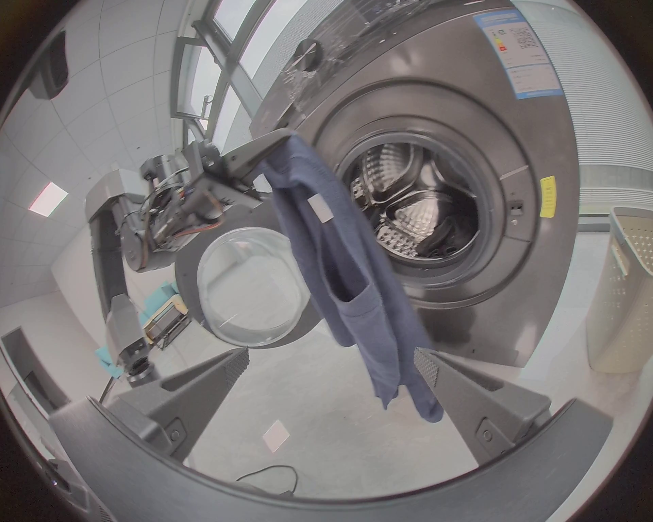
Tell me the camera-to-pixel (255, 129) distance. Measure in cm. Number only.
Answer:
36.8
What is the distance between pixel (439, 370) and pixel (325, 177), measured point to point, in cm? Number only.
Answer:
16.8
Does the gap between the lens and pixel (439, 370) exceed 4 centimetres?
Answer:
Yes.
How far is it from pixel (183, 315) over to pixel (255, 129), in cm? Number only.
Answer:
271.6
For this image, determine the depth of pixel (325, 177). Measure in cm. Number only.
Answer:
15.5
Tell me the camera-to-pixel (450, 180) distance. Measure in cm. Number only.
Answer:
41.6
